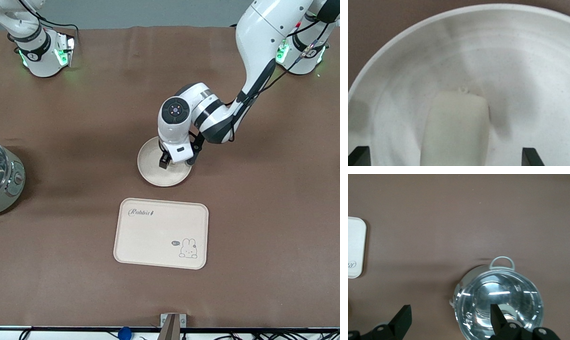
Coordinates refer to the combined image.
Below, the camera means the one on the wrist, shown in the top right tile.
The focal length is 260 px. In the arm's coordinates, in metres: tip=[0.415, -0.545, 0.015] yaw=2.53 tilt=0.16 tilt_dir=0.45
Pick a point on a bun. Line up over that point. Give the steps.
Bun: at (454, 152)
Where the gripper would land: (446, 163)
Gap right in the picture ≈ 0.007 m
Gap up in the picture ≈ 0.016 m
Picture right, in the arm's axes = (cos(yaw), sin(yaw)) = (cos(2.53), sin(2.53)) = (-0.819, 0.574)
Picture up, in the arm's axes = (-sin(yaw), cos(yaw)) = (-0.574, -0.819)
Move = gap right · picture right + gap up · picture up = 0.007 · (-0.819, 0.574) + 0.016 · (-0.574, -0.819) = (-0.015, -0.009) m
Target = tip + move = (0.415, -0.545) + (-0.015, -0.009) = (0.400, -0.554) m
Length of the move = √((-0.015)² + (-0.009)²) = 0.017 m
Already lined up (within 0.02 m)? 0.017 < 0.02, so yes
